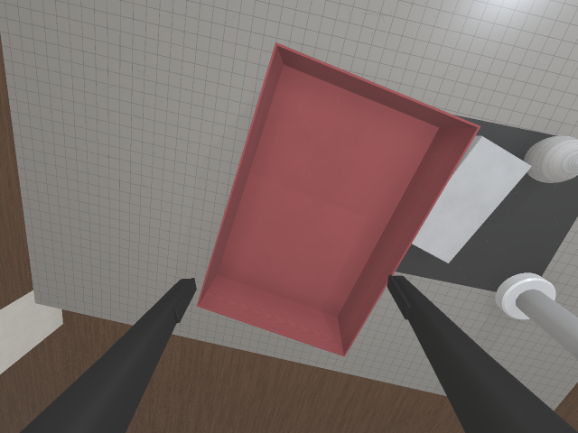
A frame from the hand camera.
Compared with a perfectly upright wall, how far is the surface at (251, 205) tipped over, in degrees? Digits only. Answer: 90
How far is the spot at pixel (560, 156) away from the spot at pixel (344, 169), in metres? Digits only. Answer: 0.285
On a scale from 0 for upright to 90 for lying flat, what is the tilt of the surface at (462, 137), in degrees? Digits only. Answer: 0
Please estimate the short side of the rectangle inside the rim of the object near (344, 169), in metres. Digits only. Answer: 0.256
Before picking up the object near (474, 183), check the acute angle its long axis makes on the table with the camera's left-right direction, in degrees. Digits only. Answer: 62
